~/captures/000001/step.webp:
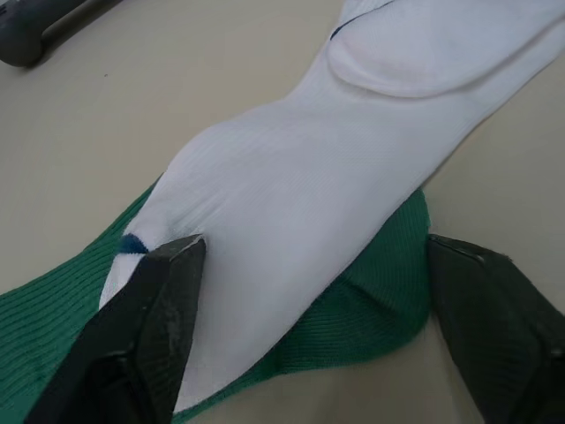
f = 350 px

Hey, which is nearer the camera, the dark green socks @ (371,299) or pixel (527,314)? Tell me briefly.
Pixel (527,314) is nearer the lens.

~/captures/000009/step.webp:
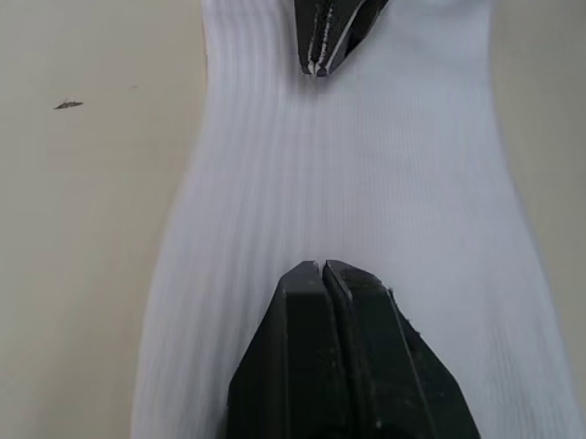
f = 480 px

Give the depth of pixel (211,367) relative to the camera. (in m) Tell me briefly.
I'd estimate 0.086 m.

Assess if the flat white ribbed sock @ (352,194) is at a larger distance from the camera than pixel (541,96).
No.

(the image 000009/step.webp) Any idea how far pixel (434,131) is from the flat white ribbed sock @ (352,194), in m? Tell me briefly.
It comes to 0.031 m.

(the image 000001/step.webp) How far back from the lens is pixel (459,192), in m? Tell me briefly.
It's 0.111 m away.

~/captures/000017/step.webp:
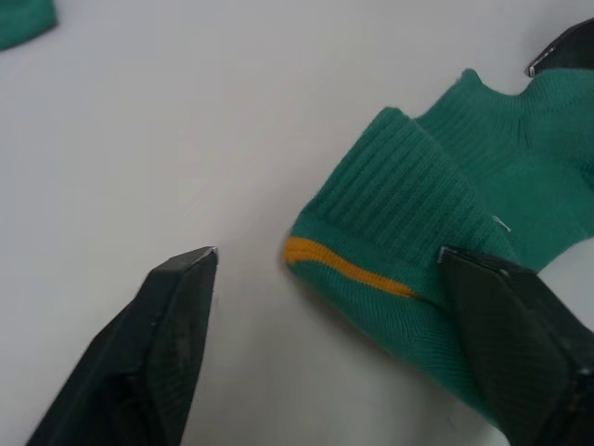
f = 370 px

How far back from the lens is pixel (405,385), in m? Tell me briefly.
It's about 0.102 m away.

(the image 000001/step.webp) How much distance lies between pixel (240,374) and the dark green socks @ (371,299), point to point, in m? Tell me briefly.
Best guess: 0.039 m.

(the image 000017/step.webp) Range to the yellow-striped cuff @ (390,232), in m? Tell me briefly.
0.097 m, roughly.

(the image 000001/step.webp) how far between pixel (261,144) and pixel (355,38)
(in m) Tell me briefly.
Just about 0.064 m.

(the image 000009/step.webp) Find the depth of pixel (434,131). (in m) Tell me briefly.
Maybe 0.124 m.

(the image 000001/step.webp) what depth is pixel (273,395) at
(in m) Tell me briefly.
Roughly 0.094 m.

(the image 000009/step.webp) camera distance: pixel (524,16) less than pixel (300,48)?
No.

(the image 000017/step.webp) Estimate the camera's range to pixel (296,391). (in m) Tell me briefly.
It's roughly 0.096 m from the lens.

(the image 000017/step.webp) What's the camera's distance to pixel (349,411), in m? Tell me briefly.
About 0.096 m from the camera.

